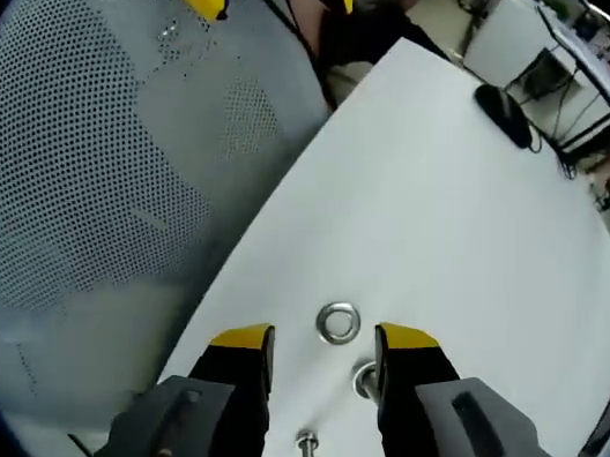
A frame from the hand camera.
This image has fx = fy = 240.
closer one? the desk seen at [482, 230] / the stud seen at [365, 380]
The stud.
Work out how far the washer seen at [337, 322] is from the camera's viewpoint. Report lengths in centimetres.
Roughly 18.8 cm.
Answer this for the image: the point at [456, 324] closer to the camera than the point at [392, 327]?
No.
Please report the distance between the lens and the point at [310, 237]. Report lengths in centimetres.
Roughly 20.4 cm.
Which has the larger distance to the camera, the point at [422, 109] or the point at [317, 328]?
The point at [422, 109].
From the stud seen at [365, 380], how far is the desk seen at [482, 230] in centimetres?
Roughly 18.7 cm.
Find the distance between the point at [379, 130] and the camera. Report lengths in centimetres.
Roughly 23.0 cm.
